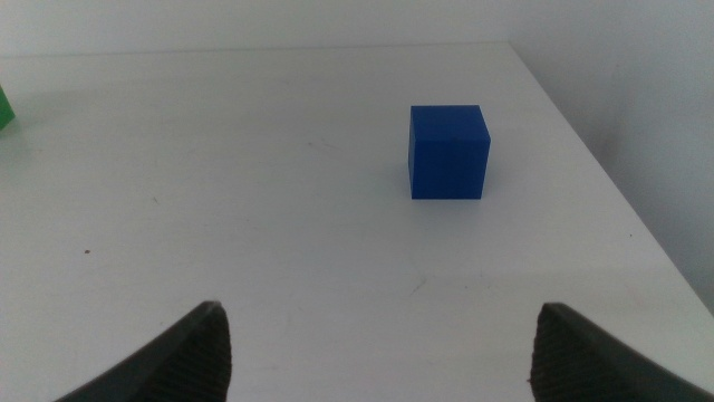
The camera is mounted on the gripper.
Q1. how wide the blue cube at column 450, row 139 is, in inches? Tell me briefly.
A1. The blue cube at column 450, row 139 measures 2.1 inches across.

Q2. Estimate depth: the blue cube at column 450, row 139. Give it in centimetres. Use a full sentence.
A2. Seen from the camera, the blue cube at column 450, row 139 lies at a depth of 34.2 centimetres.

